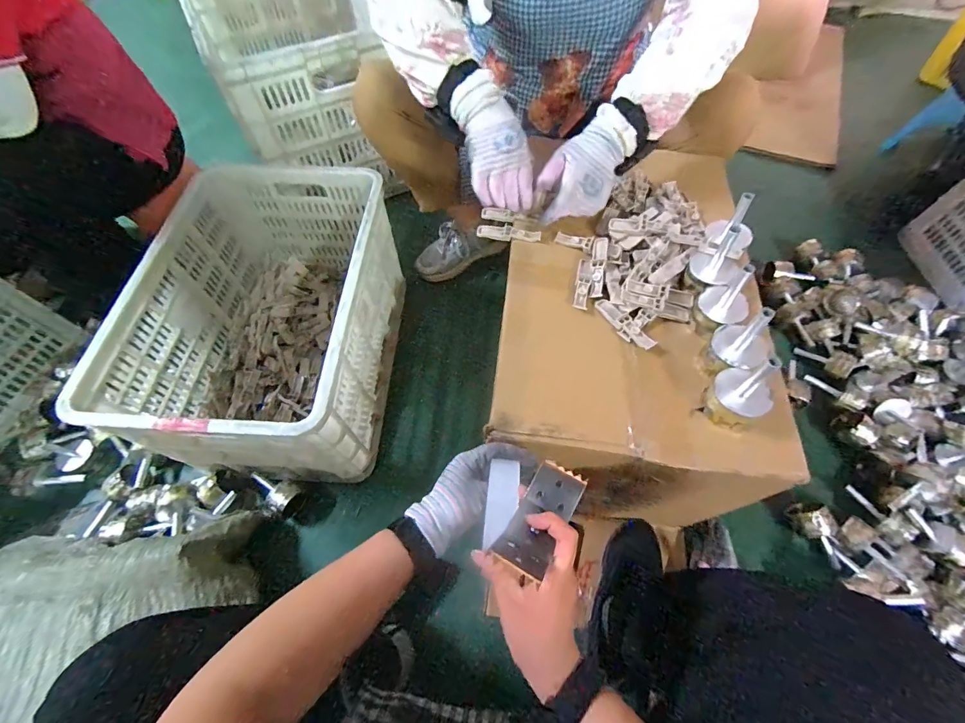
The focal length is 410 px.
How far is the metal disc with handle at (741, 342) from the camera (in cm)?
47.7
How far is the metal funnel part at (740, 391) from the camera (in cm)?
44.2
